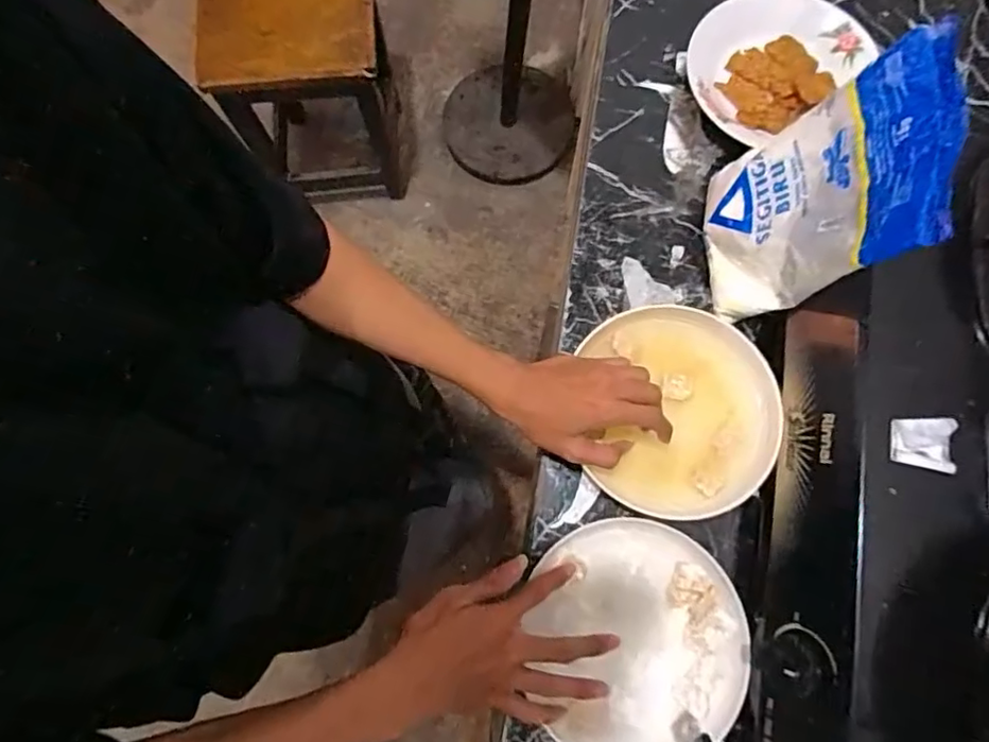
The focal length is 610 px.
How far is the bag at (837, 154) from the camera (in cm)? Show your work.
Endpoints: (710, 293), (966, 103)
True size ≈ 26.3 cm
Size in pixels = √((966 - 710)² + (293 - 103)²) = 319 px
Depth = focal length · true size / size in pixels = 610 · 26.3 / 319 = 50.3 cm
